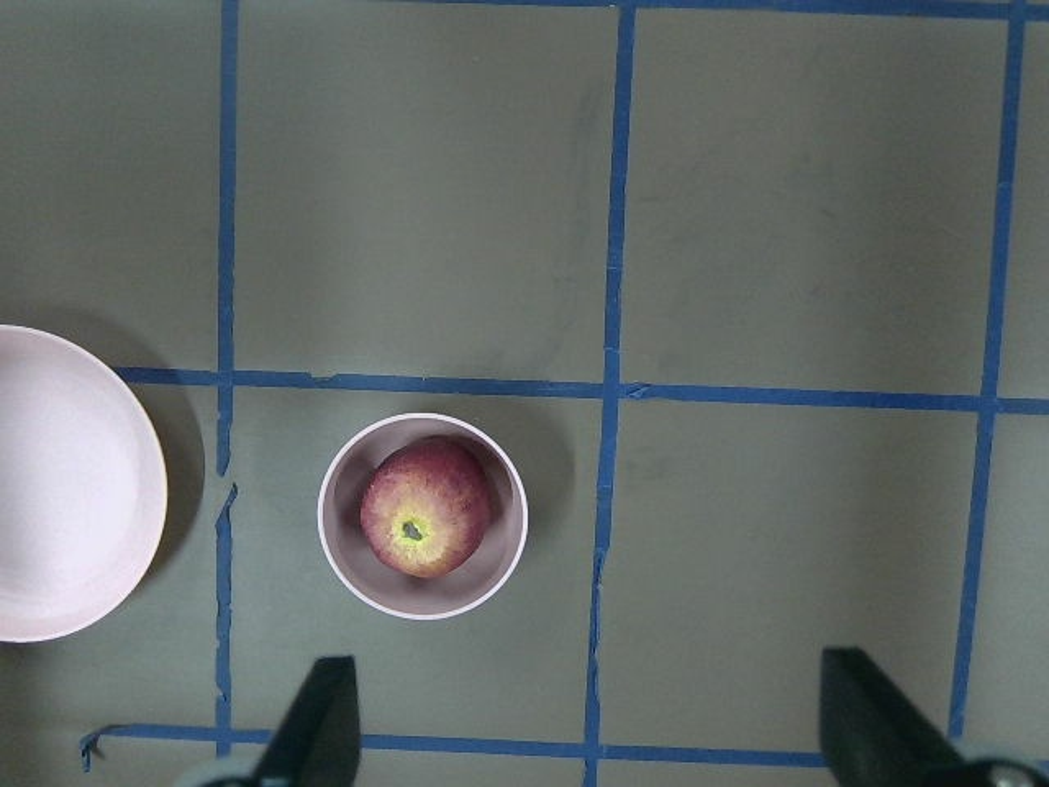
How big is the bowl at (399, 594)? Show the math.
True size ≈ 12.0 cm
Endpoints: (318, 516), (526, 516)
Size in pixels = 526 - 318 = 208 px
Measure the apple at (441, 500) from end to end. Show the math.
True size ≈ 7.3 cm
Endpoints: (369, 542), (483, 477)
Size in pixels = √((483 - 369)² + (542 - 477)²) = 131 px
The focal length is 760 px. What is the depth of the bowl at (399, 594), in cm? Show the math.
Distance from the camera = focal length × true size / size in pixels = 760 × 12.0 / 208 = 43.8 cm
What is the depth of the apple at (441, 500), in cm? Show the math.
Distance from the camera = focal length × true size / size in pixels = 760 × 7.3 / 131 = 42.4 cm
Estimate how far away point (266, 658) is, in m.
0.494
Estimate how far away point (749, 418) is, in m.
0.473
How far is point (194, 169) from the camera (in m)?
0.470
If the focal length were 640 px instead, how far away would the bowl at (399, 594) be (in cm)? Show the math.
Distance from the camera = focal length × true size / size in pixels = 640 × 12.0 / 208 = 36.9 cm
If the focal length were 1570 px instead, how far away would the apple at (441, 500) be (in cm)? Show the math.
Distance from the camera = focal length × true size / size in pixels = 1570 × 7.3 / 131 = 87.5 cm
